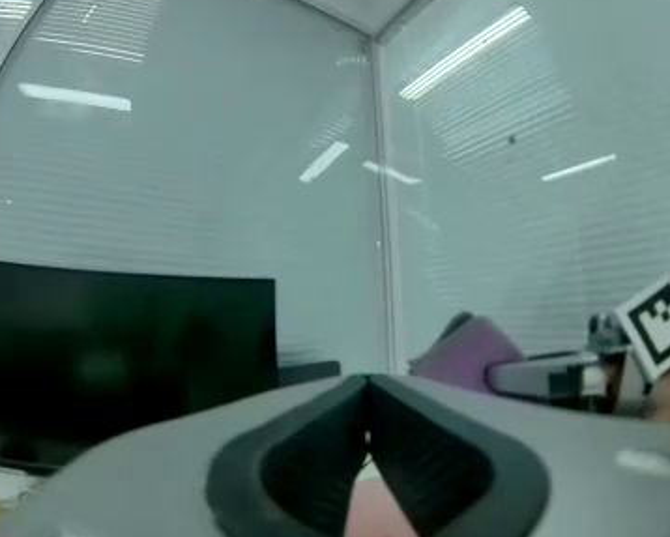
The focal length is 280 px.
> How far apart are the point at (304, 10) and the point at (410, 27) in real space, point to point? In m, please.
0.458 meters
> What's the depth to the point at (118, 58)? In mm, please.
561 millimeters
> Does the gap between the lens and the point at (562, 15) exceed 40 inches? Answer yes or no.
no
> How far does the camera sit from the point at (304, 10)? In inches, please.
35.6 inches
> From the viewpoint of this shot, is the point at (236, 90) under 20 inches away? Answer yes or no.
no
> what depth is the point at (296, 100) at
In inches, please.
33.6 inches
